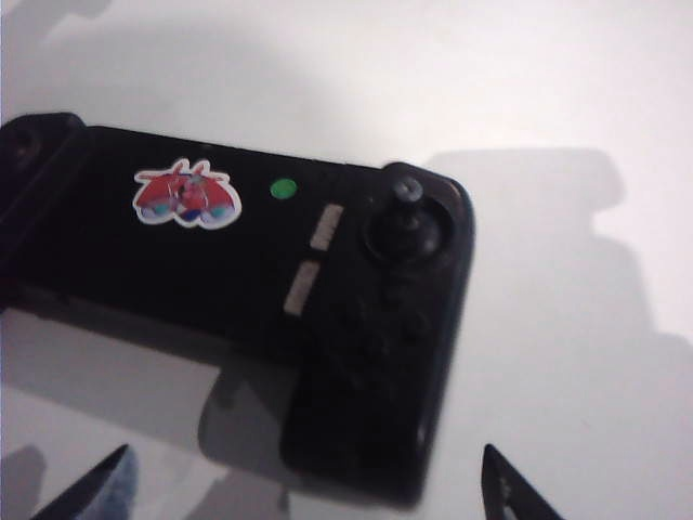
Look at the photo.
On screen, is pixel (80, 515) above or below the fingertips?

Below.

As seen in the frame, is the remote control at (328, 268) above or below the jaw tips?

Above.

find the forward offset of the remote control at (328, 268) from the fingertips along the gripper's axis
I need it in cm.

Roughly 7.0 cm.

